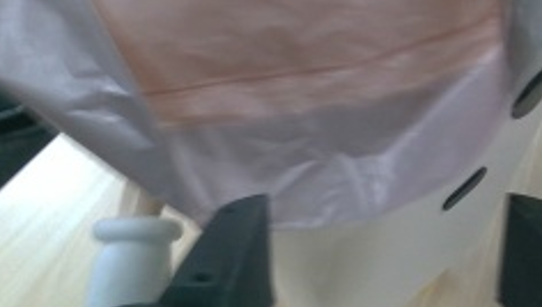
The surface at (398, 301) sits deeper in the scene than the surface at (246, 205), by 5.8 in.
The estimated depth of the surface at (329, 294) from the camera is 8.5 in.
The distance between the lens and the surface at (529, 260) is 3.2 in.
In this photo, of the surface at (14, 127) and the surface at (51, 214), the more distant one is the surface at (14, 127).
